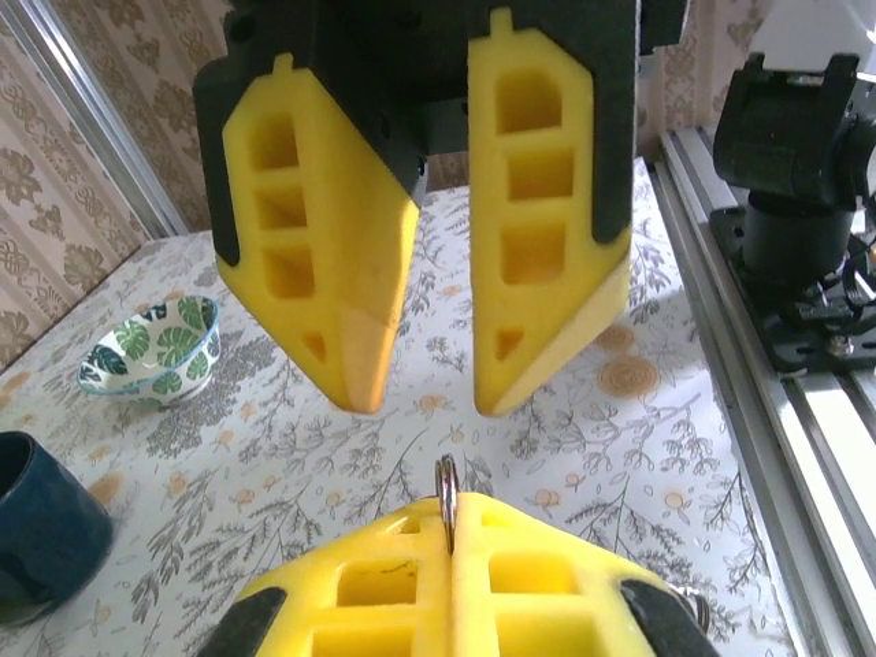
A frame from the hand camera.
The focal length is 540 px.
If air were blown at the blue mug from the outside inward toward the photo's middle, which way would the blue mug be pushed, left or right?
=> right
Would the blue mug mostly fit inside a crop of the image's left half?
=> yes
If the frame stays fixed, which way must the picture move to put the leaf-patterned bowl @ (156, 359) in the centre, right or left?
=> right
